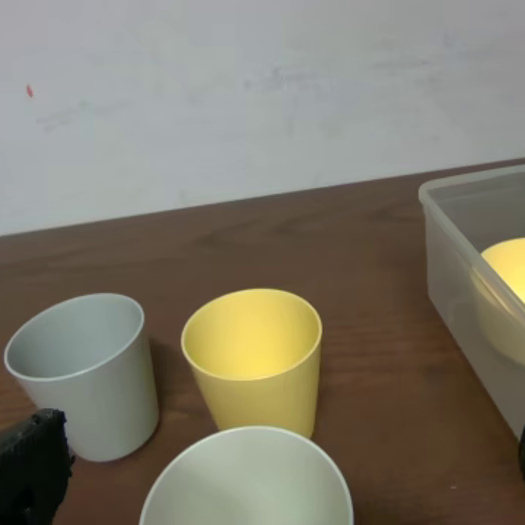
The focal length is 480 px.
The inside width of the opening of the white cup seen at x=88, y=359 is 2.7 inches.
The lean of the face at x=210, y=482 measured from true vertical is 8 deg.
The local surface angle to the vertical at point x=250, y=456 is 9 deg.
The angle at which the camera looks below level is 32 deg.
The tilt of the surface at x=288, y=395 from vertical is 8 deg.
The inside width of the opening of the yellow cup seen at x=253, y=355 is 2.7 inches.
